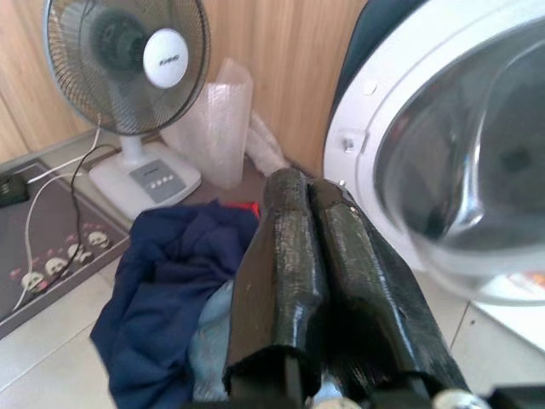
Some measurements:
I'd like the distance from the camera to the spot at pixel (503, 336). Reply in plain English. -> The distance from the camera to the spot at pixel (503, 336) is 744 millimetres.
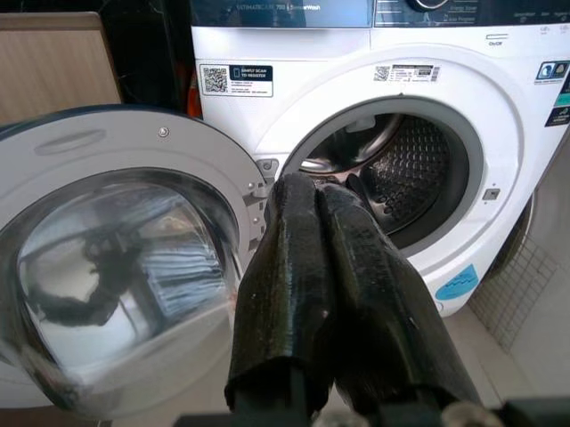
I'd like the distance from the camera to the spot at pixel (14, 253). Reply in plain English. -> The distance from the camera to the spot at pixel (14, 253) is 369 millimetres.
